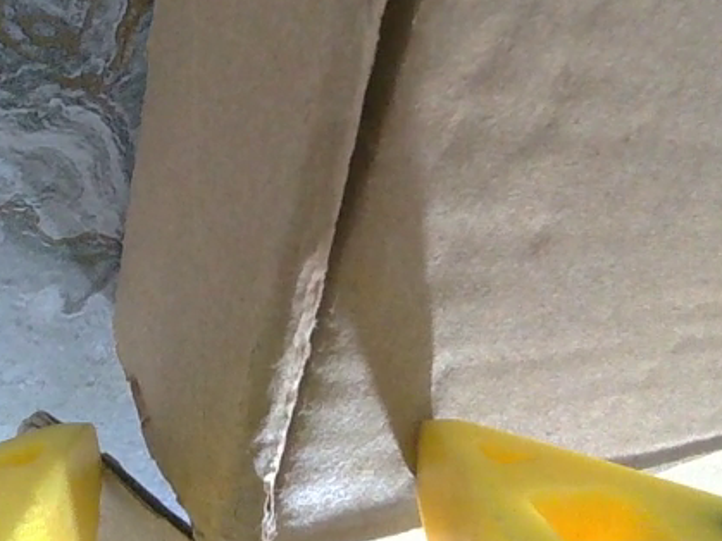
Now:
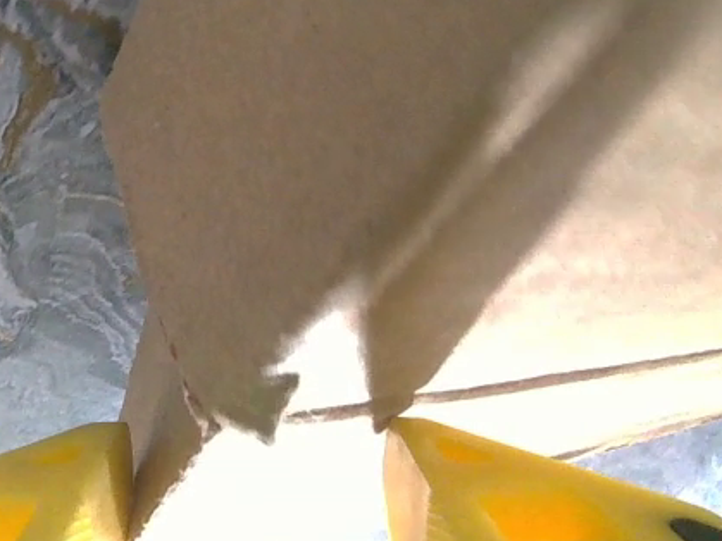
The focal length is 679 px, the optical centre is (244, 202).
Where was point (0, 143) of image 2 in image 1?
[113, 41]
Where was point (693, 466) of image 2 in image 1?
out of view
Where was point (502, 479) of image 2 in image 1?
on the gripper
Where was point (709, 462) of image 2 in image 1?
out of view
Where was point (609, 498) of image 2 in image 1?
on the gripper
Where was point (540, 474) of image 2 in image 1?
on the gripper
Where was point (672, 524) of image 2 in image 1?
on the gripper
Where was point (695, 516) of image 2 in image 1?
on the gripper
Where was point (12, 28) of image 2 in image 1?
out of view
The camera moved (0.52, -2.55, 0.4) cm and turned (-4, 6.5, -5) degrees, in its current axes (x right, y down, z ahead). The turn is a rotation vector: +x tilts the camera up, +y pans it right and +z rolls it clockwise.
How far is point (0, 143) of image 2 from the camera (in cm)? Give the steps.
Match in image 1: (113, 41)
Lens distortion: small
Corrected for the turn = (113, 41) rotated by (4, -6.5, 5) degrees = (45, -30)
Disparity in y = -30 - 143 = -173 px
Pixels from centre = -30 - 202 = -232 px
Depth = (focal length · move down - pixels from centre · move ahead) / disparity = (679 · (-2.55) - (-232) · 0.4) / (-173) = (-1731.45 - (-92.8)) / (-173) = -1638.65 / (-173) = 9.5 cm
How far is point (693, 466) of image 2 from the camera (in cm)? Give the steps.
Match in image 1: out of view, so can't triangulate
Depth by eye ≈ 37.5 cm
